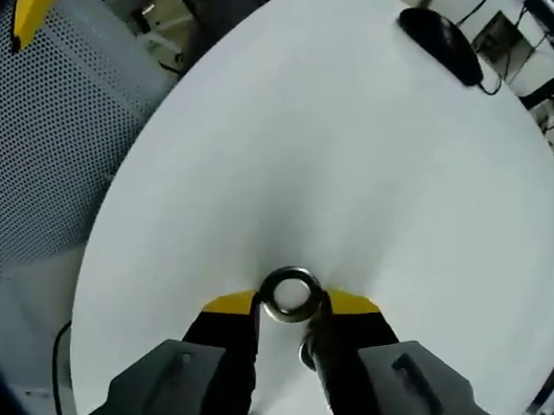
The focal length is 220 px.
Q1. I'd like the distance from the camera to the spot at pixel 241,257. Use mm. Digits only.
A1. 130

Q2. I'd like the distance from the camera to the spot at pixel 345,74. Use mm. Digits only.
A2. 141

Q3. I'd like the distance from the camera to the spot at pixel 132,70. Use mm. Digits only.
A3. 115

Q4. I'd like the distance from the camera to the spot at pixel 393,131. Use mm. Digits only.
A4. 136

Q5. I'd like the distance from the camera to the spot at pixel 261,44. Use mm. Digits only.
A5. 146

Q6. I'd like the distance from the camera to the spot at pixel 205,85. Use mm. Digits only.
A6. 143

